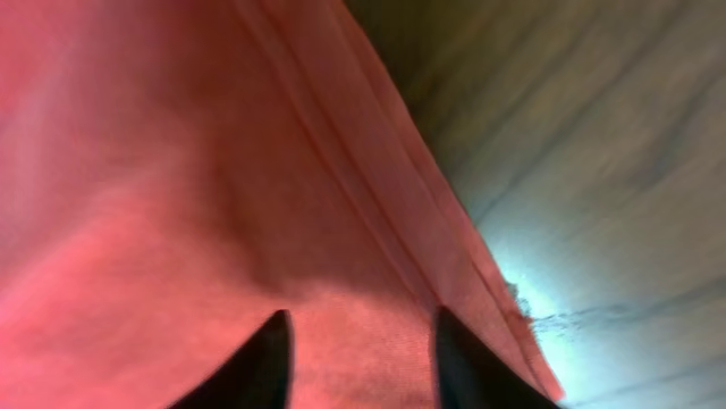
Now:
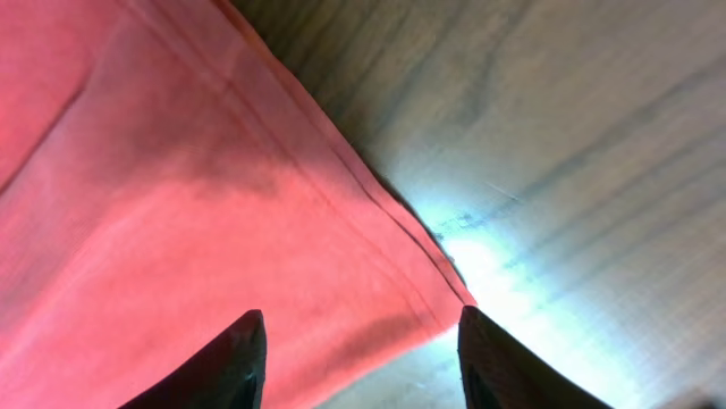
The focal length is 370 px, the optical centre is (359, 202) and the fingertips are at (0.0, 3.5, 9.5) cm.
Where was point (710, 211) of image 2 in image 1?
out of view
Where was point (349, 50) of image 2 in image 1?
[494, 80]
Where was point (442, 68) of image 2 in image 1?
[620, 112]
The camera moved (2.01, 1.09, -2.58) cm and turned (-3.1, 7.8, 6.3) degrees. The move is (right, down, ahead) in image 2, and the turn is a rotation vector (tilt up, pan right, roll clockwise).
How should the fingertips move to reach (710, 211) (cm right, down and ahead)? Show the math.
Same point in image 1: out of view, so can't triangulate
Depth ≈ 14.7 cm
Right of the camera ≈ 14.1 cm
Down from the camera ≈ 0.4 cm
From the fingertips = (right, down, depth) − fingertips = (14.1, 0.4, 14.7) − (0.0, 3.5, 9.5) = (14.1, -3.1, 5.2) cm
Is that point where the fingertips would close? no
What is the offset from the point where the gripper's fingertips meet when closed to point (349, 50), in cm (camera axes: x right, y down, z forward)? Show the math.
Same point in image 1: (494, 80)
Lens distortion: small
Corrected for the turn = (494, 80) rotated by (3.1, -7.8, -6.3) degrees = (427, 51)
Disparity in x = 427 − 349 = 78 px
Pixels from centre = 427 − 359 = 68 px
Depth = (focal length × move right − pixels from centre × move ahead) ÷ disparity = (370 × 2.01 − 68 × (-2.58)) ÷ 78 = (743.7 − (-175.44)) ÷ 78 = 919.14 ÷ 78 = 11.8 cm
Right of the camera = (x − centre x) × depth ÷ focal length = (349 − 359) × 11.8 ÷ 370 = -0.3 cm
Down from the camera = (y − centre y) × depth ÷ focal length = (50 − 202) × 11.8 ÷ 370 = -4.8 cm
From the fingertips = (right, down, depth) − fingertips = (-0.3, -4.8, 11.8) − (0.0, 3.5, 9.5) = (-0.3, -8.3, 2.3) cm
Is that point where the fingertips would close? no
